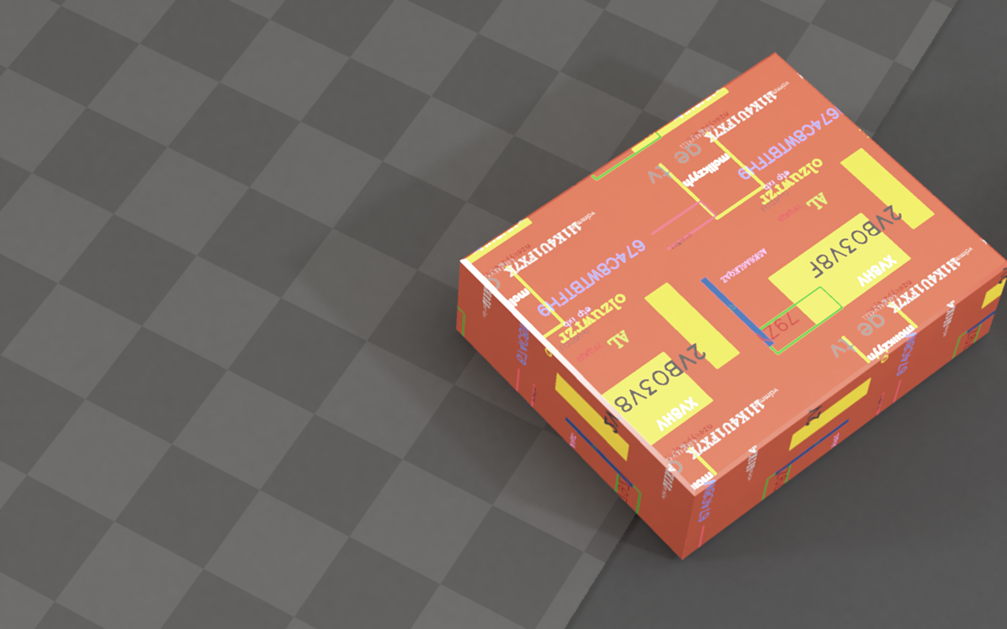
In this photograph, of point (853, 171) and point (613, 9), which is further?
point (613, 9)

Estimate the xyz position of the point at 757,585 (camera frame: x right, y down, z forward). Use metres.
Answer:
(0.052, 0.055, 0.592)

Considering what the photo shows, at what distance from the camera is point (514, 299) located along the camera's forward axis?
59.4 cm

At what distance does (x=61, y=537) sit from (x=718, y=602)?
0.134 metres

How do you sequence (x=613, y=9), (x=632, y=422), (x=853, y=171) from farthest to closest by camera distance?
(x=613, y=9) > (x=853, y=171) > (x=632, y=422)

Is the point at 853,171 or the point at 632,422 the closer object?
the point at 632,422

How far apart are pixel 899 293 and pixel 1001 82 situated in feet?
0.296

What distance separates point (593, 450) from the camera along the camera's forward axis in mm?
598

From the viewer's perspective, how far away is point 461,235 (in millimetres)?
636

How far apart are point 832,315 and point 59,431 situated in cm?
16.1

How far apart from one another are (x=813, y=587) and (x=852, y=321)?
0.180 ft

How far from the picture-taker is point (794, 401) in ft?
1.915

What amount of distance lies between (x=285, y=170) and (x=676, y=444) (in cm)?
12.1

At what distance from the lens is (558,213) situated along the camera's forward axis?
0.607 m

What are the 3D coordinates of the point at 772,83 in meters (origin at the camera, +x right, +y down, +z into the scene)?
(0.058, -0.050, 0.629)

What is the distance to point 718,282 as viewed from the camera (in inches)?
23.58

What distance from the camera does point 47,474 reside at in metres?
0.598

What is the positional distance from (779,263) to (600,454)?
5.4 centimetres

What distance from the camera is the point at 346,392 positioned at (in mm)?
612

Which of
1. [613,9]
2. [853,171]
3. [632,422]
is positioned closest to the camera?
[632,422]

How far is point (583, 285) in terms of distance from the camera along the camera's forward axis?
1.959ft

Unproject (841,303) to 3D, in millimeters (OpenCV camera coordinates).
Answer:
(69, -2, 597)
